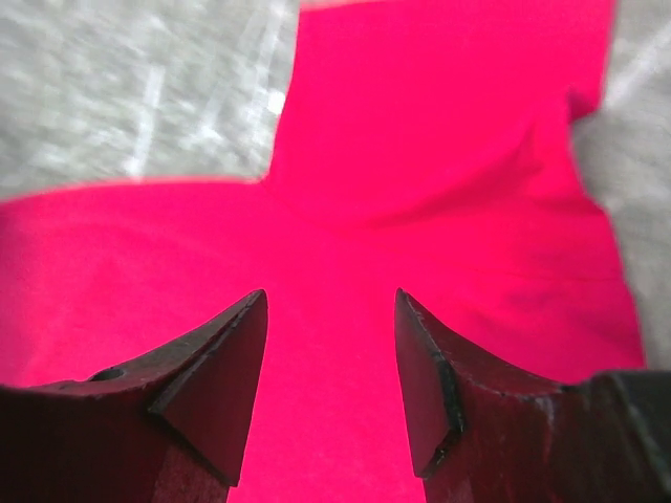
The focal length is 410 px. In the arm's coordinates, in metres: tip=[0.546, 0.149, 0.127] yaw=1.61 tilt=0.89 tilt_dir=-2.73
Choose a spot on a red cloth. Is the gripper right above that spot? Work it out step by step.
Red cloth: pixel (423, 177)
Going straight down, the gripper lands at: (410, 270)
Gap right in the image: about 0.007 m
Gap up in the image: about 0.054 m
Image right, in the arm's axes = (cos(yaw), sin(yaw)) = (cos(1.61), sin(1.61)) = (-0.039, 0.999)
Image up, in the arm's axes = (-sin(yaw), cos(yaw)) = (-0.999, -0.039)
Move = gap right * image right + gap up * image up = 0.007 * (-0.039, 0.999) + 0.054 * (-0.999, -0.039) = (-0.054, 0.005) m
New position = tip + move = (0.546, 0.149) + (-0.054, 0.005) = (0.492, 0.154) m
Distance to move = sqrt((-0.054)^2 + 0.005^2) = 0.054 m
Lined up (within 0.02 m)? 0.054 >= 0.02, so no
